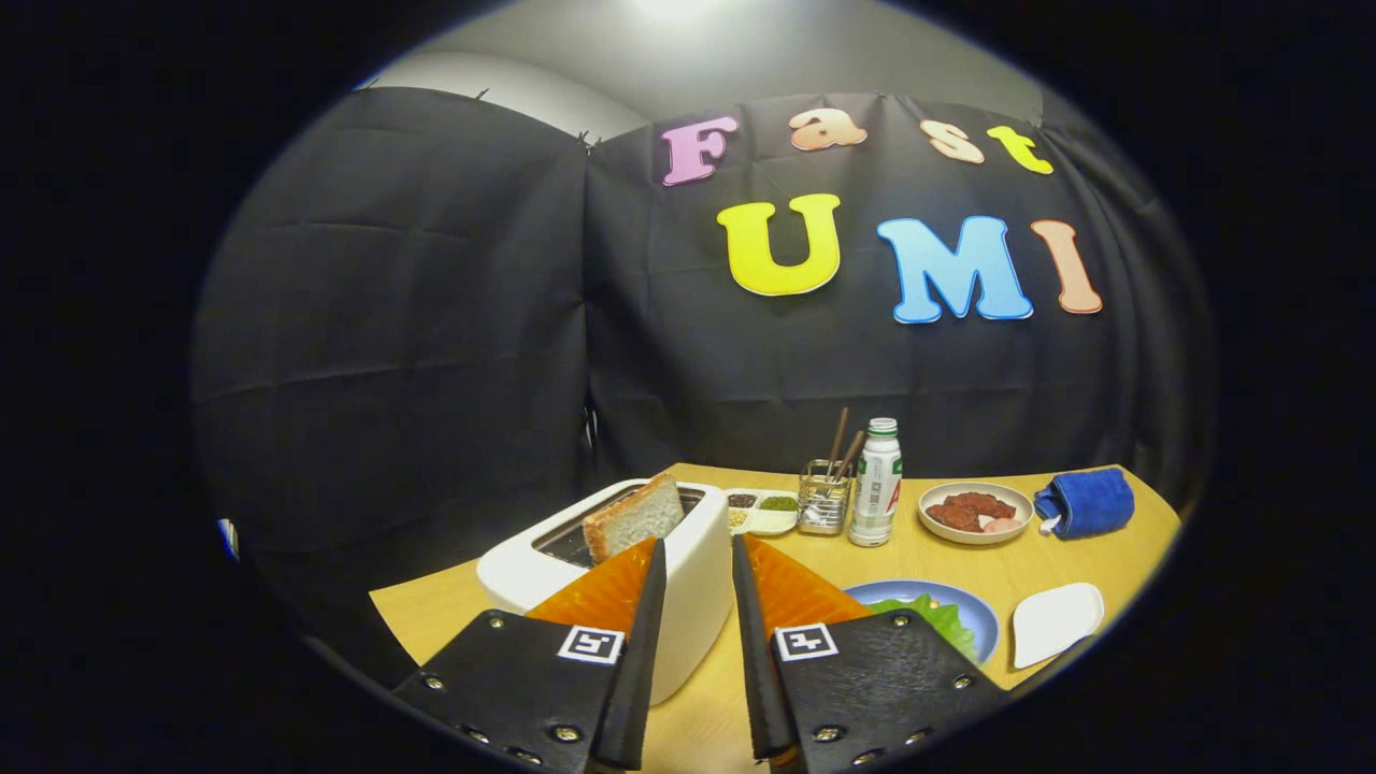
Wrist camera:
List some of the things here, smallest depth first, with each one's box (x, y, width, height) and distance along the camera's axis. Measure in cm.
- white toaster: [476, 478, 258, 227]; 16.3 cm
- white bottle: [848, 418, 54, 128]; 38.5 cm
- metal wire basket: [798, 459, 56, 76]; 46.6 cm
- white small dish: [723, 488, 76, 47]; 49.5 cm
- colorful foam letter: [717, 194, 123, 102]; 79.3 cm
- colorful foam letter: [661, 116, 78, 70]; 82.3 cm

